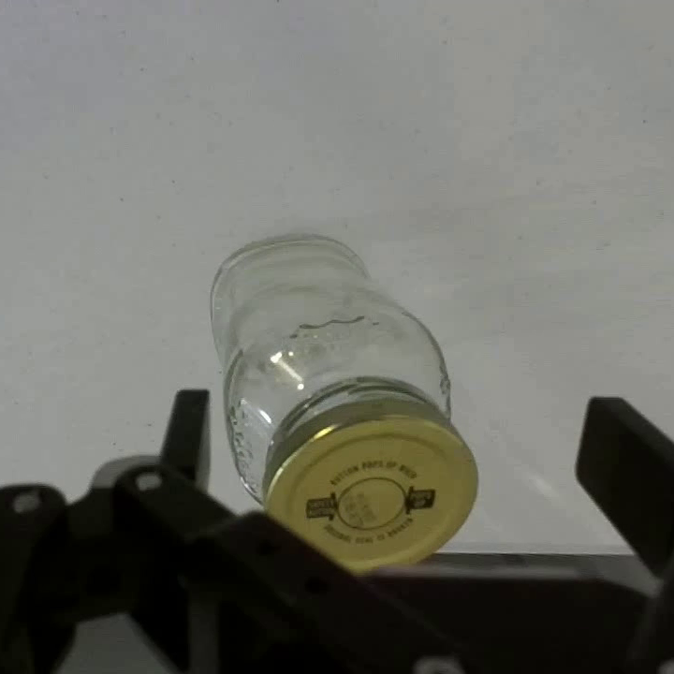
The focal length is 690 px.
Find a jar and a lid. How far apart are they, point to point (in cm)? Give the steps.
Jar: pixel (351, 452), depth ≈ 19.8 cm
Lid: pixel (372, 485), depth ≈ 20.4 cm
Difference across the image ≈ 1.3 cm
Depth difference = 20.4 − 19.8 = 0.6 cm
Total distance = √(difference across the image² + depth difference²) = √(1.3² + 0.6²) = 1.4 cm
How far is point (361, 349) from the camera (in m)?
0.22
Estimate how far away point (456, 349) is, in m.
0.39
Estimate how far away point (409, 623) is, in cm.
7.5
